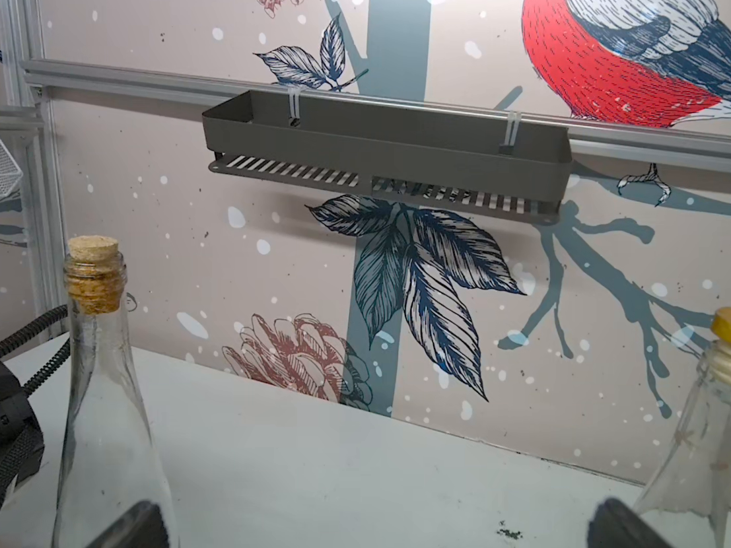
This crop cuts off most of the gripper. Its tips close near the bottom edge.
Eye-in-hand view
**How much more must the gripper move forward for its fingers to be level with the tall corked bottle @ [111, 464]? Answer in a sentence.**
In the gripper's forward direction, the gap from the tips to the tall corked bottle @ [111, 464] measures 11.7 centimetres.

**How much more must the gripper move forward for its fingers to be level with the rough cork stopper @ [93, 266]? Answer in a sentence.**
In the gripper's forward direction, the gap from the tips to the rough cork stopper @ [93, 266] measures 14.0 centimetres.

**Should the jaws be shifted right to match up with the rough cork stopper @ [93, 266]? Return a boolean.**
false

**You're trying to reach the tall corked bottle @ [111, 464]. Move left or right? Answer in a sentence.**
The lateral correction needed for the tall corked bottle @ [111, 464] is to the left.

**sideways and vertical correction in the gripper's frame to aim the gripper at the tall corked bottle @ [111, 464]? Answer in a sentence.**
To center the tall corked bottle @ [111, 464] on the tool axis, the gripper moves 15.5 centimetres to the left and 12.0 centimetres down.

